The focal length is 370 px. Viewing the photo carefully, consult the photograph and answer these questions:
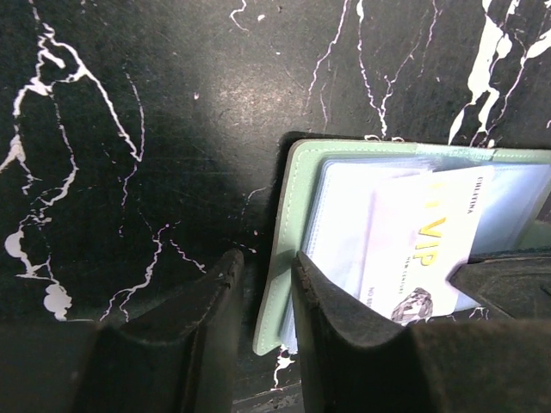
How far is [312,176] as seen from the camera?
0.139 metres

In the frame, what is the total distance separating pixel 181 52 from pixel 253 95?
0.083 feet

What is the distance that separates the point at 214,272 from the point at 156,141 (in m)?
0.044

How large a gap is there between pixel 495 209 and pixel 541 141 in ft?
0.129

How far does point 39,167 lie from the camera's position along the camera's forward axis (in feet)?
0.348

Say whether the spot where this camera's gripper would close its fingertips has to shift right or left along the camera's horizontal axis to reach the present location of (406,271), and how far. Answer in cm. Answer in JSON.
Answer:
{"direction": "right", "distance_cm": 6.5}

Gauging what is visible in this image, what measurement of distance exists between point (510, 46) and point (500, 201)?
7.6 centimetres

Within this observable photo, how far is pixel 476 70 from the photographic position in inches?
5.76

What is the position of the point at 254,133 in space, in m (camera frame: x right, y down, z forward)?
(-0.007, -0.024, 0.126)

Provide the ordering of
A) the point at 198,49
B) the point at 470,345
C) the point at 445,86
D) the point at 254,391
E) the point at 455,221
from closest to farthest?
the point at 470,345 < the point at 198,49 < the point at 445,86 < the point at 455,221 < the point at 254,391

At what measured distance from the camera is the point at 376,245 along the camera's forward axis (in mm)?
161

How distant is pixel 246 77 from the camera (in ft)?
0.377

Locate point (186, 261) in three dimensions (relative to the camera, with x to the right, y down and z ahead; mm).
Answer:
(-34, 21, 141)

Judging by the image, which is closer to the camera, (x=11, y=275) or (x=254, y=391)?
(x=11, y=275)

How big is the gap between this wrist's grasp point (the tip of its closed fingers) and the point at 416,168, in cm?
7.1

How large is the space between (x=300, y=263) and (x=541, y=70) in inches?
5.34

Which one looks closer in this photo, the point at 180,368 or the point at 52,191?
the point at 180,368

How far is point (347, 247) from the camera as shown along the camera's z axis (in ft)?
0.517

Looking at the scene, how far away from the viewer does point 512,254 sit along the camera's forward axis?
0.175 metres

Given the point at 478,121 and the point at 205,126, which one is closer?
the point at 205,126

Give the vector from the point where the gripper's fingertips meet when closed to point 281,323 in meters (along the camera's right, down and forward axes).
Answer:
(0.007, 0.035, 0.023)

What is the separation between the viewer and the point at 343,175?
0.140 metres

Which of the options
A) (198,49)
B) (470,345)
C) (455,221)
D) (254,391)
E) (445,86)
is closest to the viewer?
(470,345)

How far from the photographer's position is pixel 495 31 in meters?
0.140

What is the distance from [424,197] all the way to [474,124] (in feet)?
0.130

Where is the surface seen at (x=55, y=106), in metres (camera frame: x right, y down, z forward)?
(-0.060, -0.027, 0.100)

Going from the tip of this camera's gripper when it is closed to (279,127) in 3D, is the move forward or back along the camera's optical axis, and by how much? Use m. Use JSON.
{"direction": "back", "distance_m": 0.021}
